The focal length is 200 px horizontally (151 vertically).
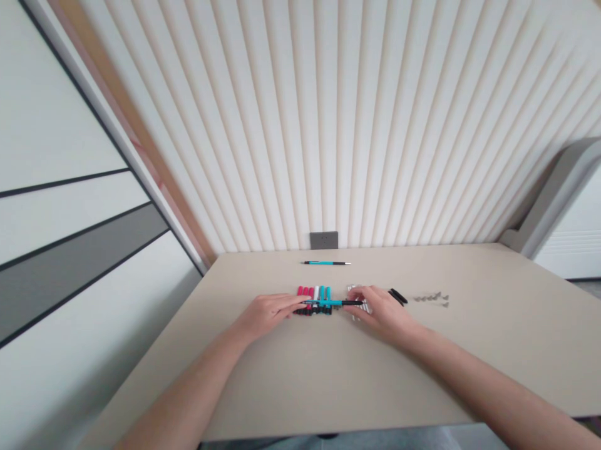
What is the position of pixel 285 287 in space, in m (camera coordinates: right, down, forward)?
(-0.035, 0.205, 0.504)

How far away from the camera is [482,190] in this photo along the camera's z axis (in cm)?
49.7

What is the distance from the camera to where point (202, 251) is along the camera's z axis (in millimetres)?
681

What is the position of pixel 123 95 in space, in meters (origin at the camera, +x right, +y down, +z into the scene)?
(-0.317, -0.313, 0.388)

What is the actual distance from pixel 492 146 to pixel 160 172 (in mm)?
788

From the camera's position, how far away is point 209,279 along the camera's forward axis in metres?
0.538

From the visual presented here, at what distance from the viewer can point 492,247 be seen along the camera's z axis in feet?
1.992

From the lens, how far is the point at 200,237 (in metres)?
0.642

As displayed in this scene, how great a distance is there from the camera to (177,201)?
54.7cm

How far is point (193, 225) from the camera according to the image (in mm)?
607

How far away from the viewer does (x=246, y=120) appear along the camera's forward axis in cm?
40.9

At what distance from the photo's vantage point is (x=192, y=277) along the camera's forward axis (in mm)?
654

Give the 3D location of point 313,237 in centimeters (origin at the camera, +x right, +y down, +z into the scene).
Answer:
(4.4, 5.3, 62.0)
